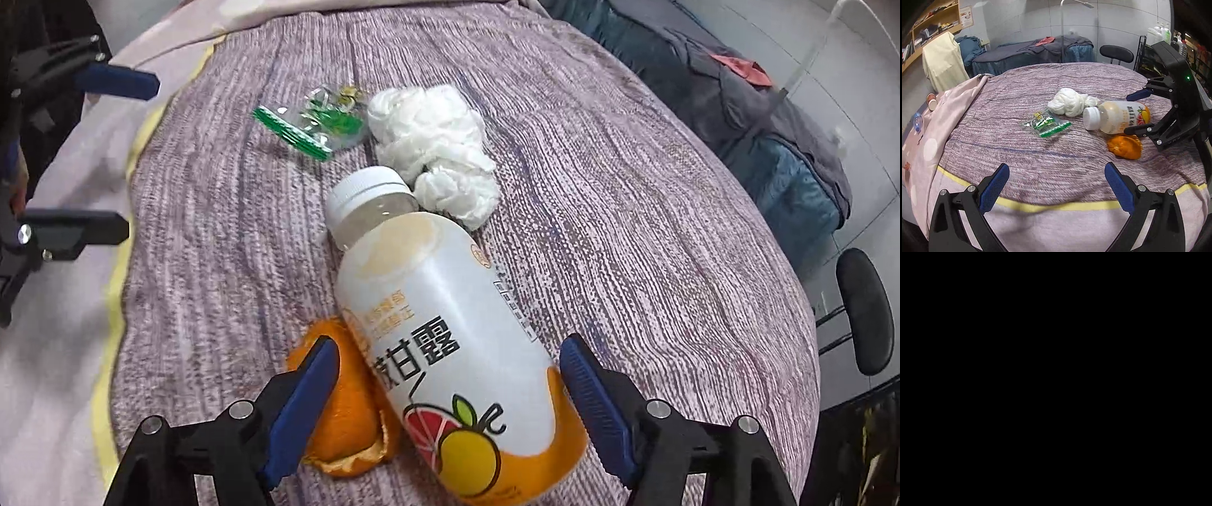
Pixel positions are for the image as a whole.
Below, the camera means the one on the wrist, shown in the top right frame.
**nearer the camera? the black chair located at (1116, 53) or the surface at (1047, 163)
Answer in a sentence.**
The surface at (1047, 163) is closest.

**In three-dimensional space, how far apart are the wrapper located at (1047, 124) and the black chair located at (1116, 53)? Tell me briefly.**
About 101 centimeters, straight-line.

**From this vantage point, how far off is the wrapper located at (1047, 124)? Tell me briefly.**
20 centimeters.

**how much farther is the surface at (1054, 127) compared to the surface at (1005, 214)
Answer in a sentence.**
The surface at (1054, 127) sits 8 centimeters further back.

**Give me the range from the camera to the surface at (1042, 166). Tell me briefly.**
Close to 16 centimeters.

